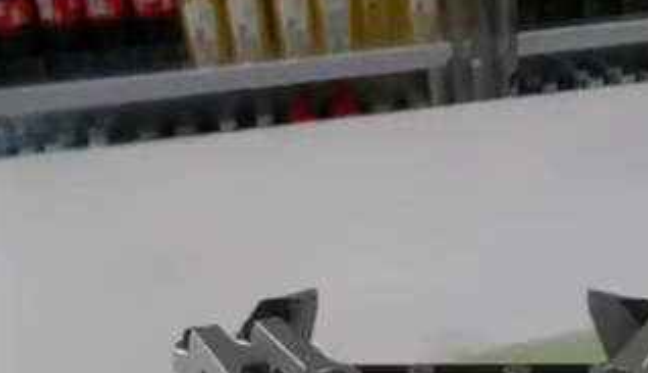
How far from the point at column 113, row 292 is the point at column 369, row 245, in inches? 5.8in
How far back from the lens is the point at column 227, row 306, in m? 0.372m
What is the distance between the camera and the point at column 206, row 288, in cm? 39.1cm
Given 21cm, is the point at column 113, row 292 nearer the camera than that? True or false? False
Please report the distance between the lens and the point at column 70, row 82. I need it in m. 1.095m
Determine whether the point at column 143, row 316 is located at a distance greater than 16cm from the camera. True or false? True
